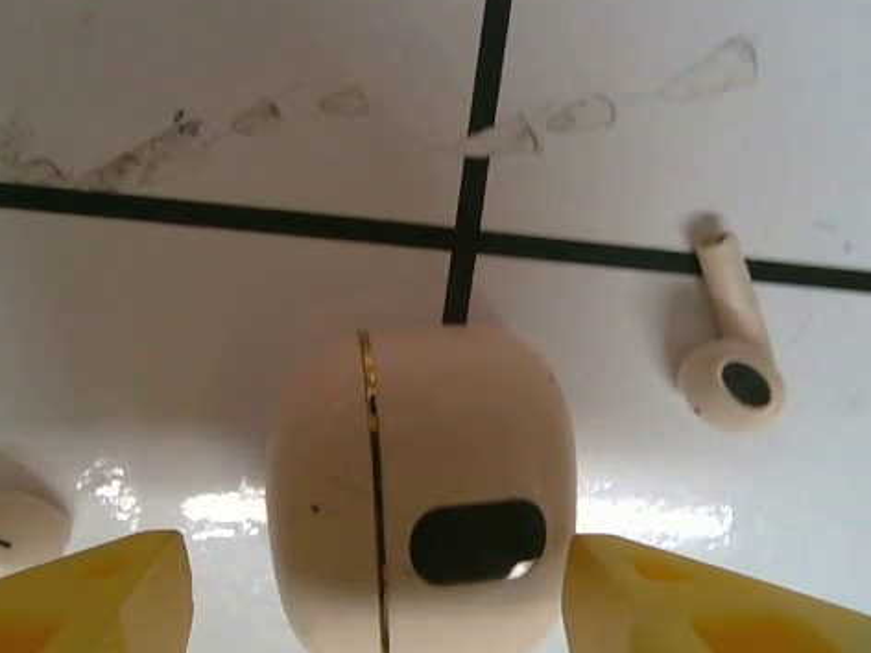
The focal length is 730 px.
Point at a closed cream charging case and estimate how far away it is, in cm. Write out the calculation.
Location: (421, 521)
Edges: (268, 503), (574, 503)
Size in pixels = 574 - 268 = 306 px
Real size ≈ 4.3 cm
Distance = focal length · real size / size in pixels = 730 · 4.3 / 306 = 10.3 cm
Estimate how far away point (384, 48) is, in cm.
10.7
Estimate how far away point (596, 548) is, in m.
0.083
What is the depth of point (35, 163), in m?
0.107
